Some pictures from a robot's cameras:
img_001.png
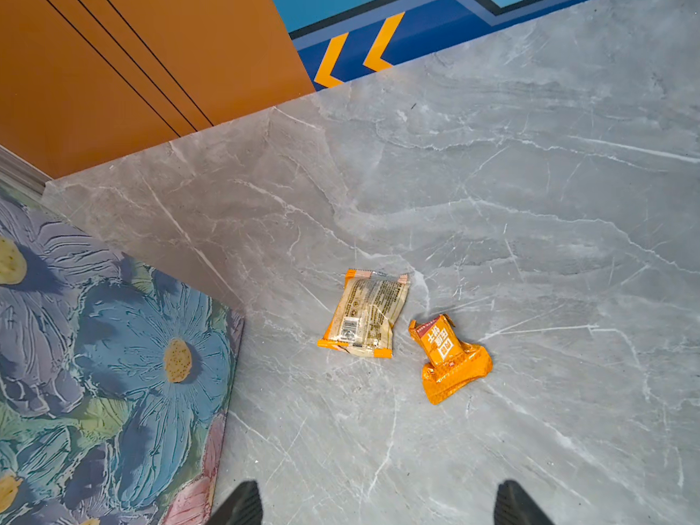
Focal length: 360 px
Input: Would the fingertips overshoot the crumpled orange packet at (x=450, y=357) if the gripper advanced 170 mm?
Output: No
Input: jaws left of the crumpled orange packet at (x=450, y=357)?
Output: Yes
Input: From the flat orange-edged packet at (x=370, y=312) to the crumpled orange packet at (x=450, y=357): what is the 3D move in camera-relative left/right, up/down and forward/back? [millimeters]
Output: 77 mm right, then 38 mm down, then 33 mm back
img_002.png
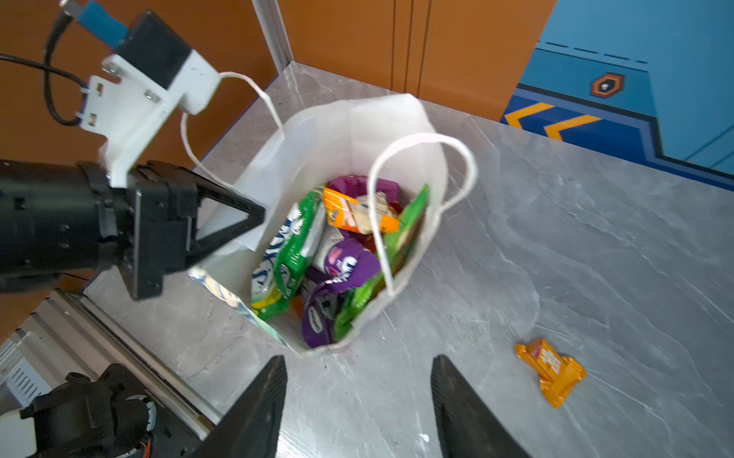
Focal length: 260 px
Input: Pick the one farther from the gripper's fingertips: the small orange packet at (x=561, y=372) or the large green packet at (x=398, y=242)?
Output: The small orange packet
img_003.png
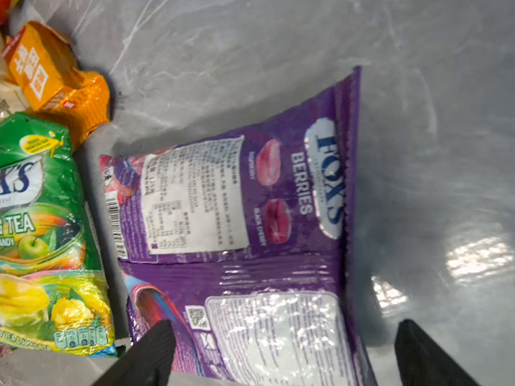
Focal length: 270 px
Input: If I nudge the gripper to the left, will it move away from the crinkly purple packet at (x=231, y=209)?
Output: No
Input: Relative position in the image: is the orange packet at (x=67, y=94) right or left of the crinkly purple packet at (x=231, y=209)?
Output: Left
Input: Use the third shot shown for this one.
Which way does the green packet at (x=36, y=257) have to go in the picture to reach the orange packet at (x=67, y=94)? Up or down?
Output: Up
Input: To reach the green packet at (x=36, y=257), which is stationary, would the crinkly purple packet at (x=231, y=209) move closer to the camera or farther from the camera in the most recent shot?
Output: Farther
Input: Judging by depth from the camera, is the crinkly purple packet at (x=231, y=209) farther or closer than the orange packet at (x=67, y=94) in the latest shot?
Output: Closer
